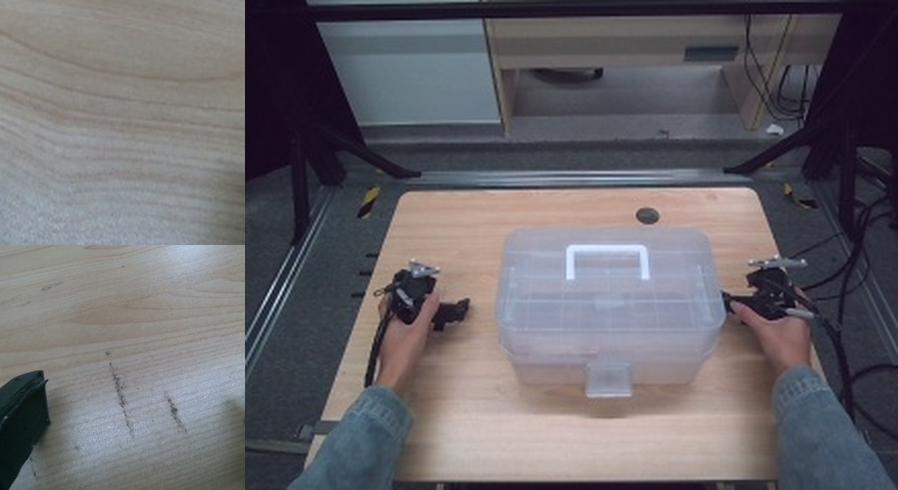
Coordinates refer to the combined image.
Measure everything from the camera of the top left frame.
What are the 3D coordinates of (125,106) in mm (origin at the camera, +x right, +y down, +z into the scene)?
(0, -4, 117)

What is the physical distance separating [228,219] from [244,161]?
0.054ft

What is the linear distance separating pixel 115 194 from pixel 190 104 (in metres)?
0.03

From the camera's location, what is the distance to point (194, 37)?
0.428 feet

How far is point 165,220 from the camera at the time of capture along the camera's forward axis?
104 millimetres

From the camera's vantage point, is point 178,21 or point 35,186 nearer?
point 35,186

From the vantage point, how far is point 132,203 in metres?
0.10

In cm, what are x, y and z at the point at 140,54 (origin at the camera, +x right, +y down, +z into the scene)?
(0.5, -2.0, 12.5)

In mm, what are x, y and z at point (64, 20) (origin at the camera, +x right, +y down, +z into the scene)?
(-18, -32, 127)

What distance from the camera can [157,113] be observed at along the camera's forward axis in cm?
11.7

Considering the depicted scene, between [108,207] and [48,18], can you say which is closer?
[108,207]

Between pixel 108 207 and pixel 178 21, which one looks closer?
pixel 108 207

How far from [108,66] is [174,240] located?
0.169 ft

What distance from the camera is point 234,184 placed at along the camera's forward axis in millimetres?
111

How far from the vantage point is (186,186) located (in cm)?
10.9

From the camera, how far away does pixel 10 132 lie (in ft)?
0.35

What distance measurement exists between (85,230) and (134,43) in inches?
2.28

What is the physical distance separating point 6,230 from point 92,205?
0.86 inches

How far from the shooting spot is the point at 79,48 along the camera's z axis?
12.3 cm

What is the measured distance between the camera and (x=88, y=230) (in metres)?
0.10

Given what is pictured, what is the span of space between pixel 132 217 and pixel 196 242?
1.6 cm
